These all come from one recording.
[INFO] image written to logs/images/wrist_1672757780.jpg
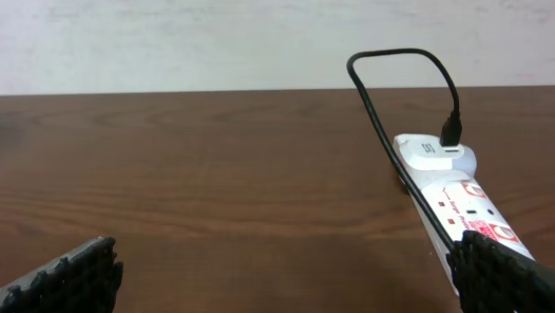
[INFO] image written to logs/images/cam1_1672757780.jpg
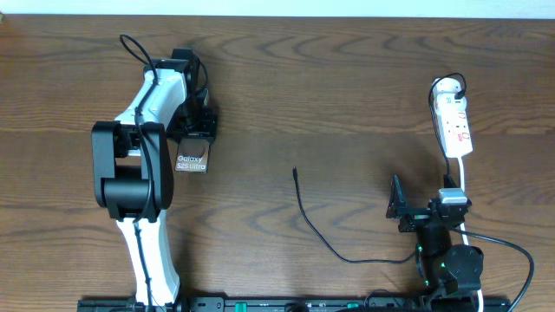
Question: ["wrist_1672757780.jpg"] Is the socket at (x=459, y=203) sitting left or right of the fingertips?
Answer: right

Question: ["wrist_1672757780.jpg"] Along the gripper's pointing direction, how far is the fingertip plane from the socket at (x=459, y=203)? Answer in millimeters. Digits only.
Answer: 187

